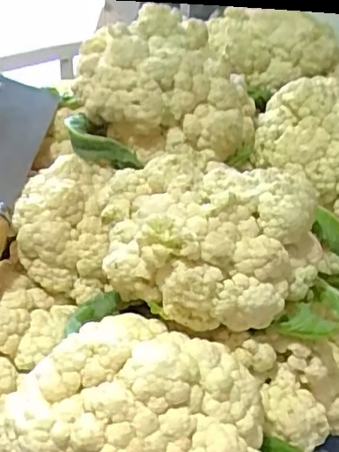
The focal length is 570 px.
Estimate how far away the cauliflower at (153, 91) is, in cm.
58.5
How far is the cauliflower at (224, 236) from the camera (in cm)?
46.7
